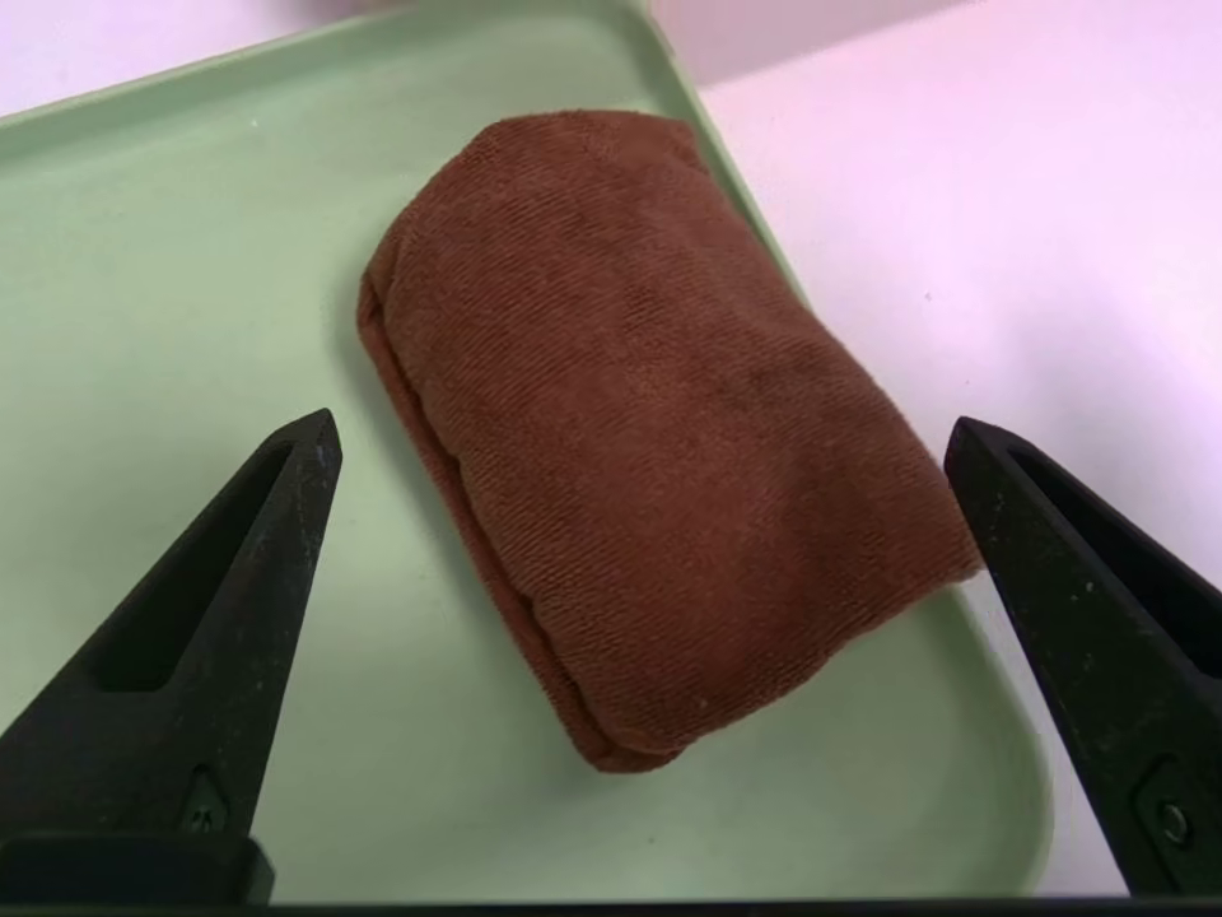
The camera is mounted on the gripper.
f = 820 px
**Can you estimate how long the dark brown terry towel @ (691, 485) is in cm?**
Approx. 12.1 cm

**Measure the width of the dark brown terry towel @ (691, 485) from the image. (in cm)**
Approx. 8.4 cm

**I want to know how far the dark brown terry towel @ (691, 485) is from the camera. (in cm)**
Approx. 14.1 cm

**Checking: how far is the green tray @ (64, 278) from my camera right now in cm?**
Approx. 21.0 cm

